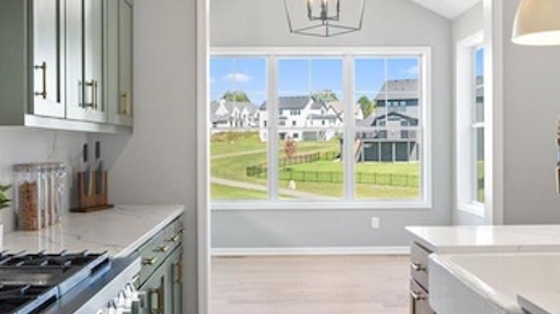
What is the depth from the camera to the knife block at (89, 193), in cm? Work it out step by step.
Edge pixels: (91, 169), (91, 211)
True size across the view ~ 24.1 cm
Size in the image = 211 - 169 = 42 px
Focal length ~ 630 px
Distance = focal length * true size / size in the image = 630 * 24.1 / 42 = 361.5 cm
